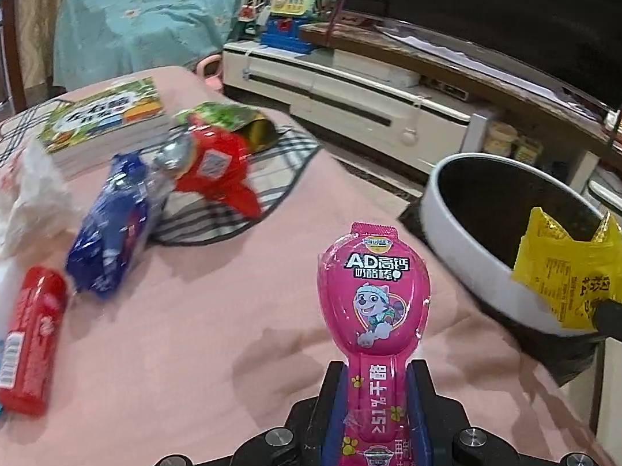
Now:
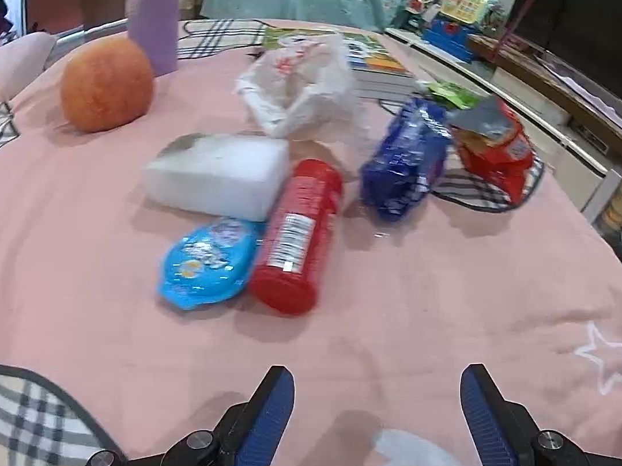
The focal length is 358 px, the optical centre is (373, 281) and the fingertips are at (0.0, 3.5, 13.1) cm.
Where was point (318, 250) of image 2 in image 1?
[30, 360]
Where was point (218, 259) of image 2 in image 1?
out of view
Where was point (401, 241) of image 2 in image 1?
[115, 315]
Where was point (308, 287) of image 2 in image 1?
[24, 396]
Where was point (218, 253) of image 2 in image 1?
out of view
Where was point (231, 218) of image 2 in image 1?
out of view
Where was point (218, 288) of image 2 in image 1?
out of view
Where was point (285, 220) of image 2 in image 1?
[7, 340]
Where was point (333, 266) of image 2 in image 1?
[60, 362]
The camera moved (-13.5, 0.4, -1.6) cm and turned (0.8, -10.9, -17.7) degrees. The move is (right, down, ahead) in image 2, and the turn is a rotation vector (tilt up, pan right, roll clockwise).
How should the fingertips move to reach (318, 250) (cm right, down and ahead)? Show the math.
Match in image 1: (30, 360)
Lens distortion: too large to triangulate
Depth by eye ≈ 16.5 cm
Right of the camera = (x − centre x) × depth ÷ focal length = (318 − 373) × 16.5 ÷ 358 = -2.5 cm
Down from the camera = (y − centre y) × depth ÷ focal length = (250 − 281) × 16.5 ÷ 358 = -1.4 cm
Offset = (right, down, depth) − fingertips = (-2.5, -1.4, 16.5) − (0.0, 3.5, 13.1) = (-2.5, -4.9, 3.4) cm
Would closing now pinch that exact spot? no
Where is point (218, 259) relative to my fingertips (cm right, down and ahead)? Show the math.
Match in image 1: out of view, so can't triangulate
Depth by eye ≈ 15.7 cm
Right of the camera ≈ -7.3 cm
Down from the camera ≈ -1.1 cm
Offset = (right, down, depth) − fingertips = (-7.3, -1.1, 15.7) − (0.0, 3.5, 13.1) = (-7.3, -4.6, 2.6) cm
Would closing now pinch that exact spot? no
